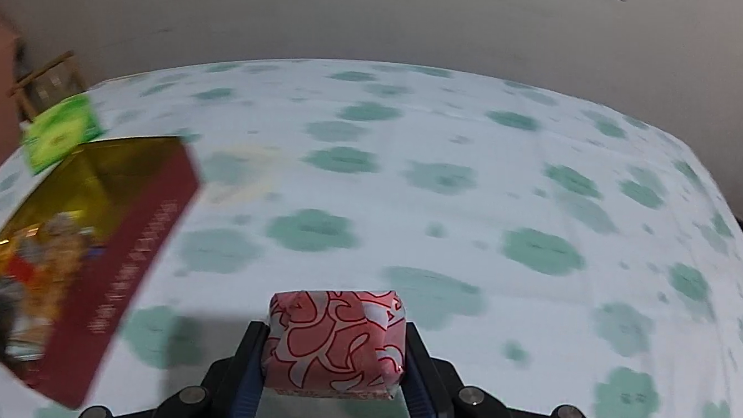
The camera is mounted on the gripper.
In the image, the green pack at column 69, row 124 is, relative to the soft pink-wrapped snack at column 332, row 342, on the left.
Vertical direction in the photo, the red toffee box at column 128, row 189 to the soft pink-wrapped snack at column 332, row 342: down.
Since the soft pink-wrapped snack at column 332, row 342 won't move, the red toffee box at column 128, row 189 must go to the right in the image to meet it.
Considering only the image's vertical axis, the way the green pack at column 69, row 124 lies from the red toffee box at column 128, row 189 is up.
toward the soft pink-wrapped snack at column 332, row 342, the camera-relative depth direction for the green pack at column 69, row 124: closer
the soft pink-wrapped snack at column 332, row 342 is the destination; in depth from the camera, the red toffee box at column 128, row 189 goes closer
